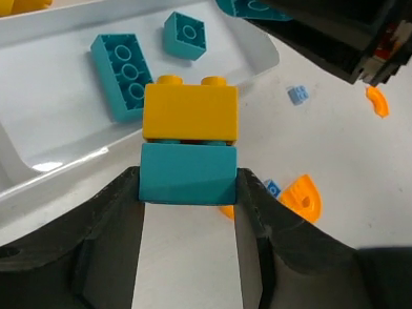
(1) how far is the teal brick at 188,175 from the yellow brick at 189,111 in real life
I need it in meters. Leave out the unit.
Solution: 0.022
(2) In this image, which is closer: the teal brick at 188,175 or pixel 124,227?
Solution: pixel 124,227
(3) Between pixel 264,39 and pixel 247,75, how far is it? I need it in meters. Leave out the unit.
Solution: 0.039
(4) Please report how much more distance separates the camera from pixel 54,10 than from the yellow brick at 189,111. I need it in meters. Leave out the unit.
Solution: 0.135
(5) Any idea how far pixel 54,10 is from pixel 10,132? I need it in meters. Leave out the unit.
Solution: 0.087
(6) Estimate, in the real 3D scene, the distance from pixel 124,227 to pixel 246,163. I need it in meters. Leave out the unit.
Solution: 0.266
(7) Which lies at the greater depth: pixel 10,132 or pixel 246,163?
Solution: pixel 246,163
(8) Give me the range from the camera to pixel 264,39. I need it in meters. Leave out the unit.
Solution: 0.398
